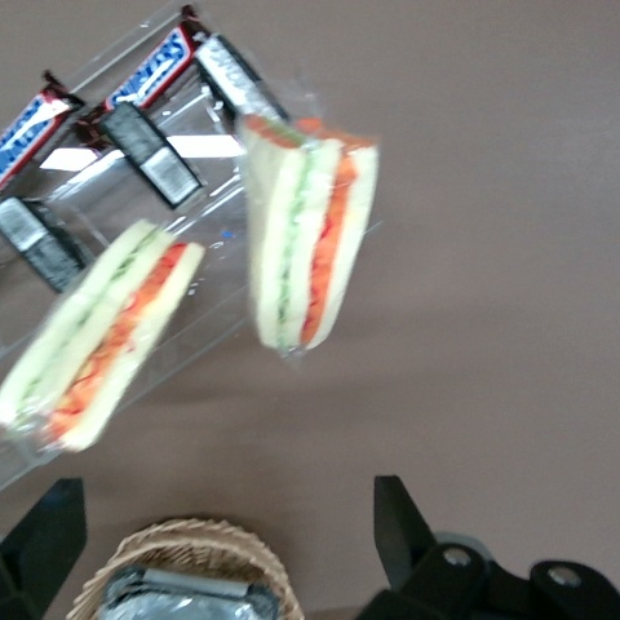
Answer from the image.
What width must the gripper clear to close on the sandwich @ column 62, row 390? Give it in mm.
Looks like 54mm.
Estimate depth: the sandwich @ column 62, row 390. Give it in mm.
Roughly 240mm.
